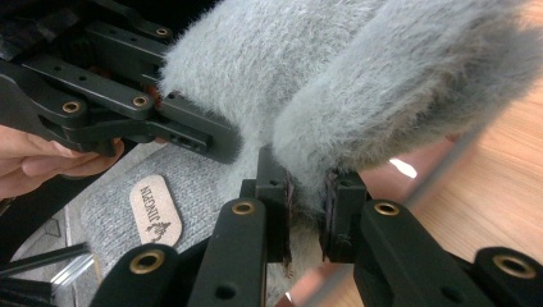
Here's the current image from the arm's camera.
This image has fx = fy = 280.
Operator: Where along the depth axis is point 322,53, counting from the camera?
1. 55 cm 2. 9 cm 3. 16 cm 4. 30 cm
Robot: 2.
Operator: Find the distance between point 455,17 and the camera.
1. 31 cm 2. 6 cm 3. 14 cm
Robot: 2.
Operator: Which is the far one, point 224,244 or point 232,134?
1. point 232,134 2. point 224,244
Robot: 1.
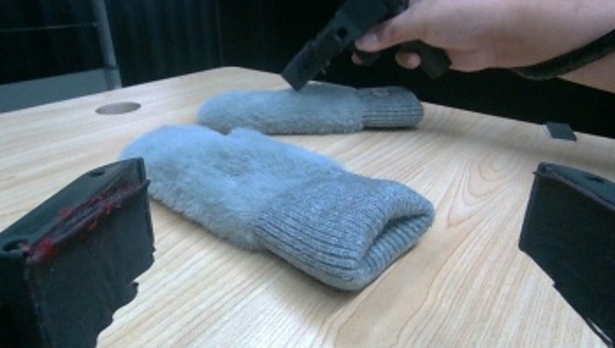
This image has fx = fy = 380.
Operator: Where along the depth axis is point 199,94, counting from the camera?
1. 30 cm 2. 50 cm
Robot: 2.
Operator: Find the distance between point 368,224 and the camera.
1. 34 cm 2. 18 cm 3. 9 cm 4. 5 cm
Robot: 2.
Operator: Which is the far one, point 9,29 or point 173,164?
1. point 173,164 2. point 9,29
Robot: 2.
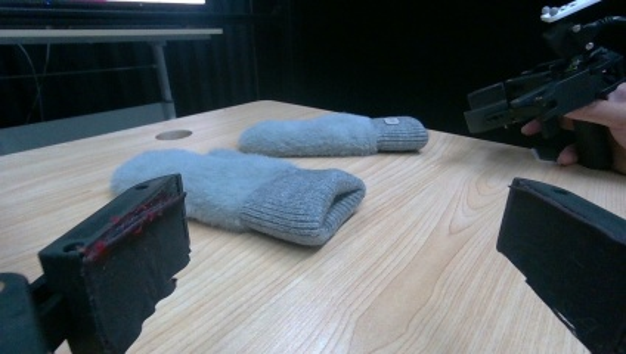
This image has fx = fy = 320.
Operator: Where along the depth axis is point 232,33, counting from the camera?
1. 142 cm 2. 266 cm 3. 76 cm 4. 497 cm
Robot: 1.
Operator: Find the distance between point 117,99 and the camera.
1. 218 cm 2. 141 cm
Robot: 2.
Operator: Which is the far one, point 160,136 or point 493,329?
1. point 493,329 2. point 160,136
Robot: 2.
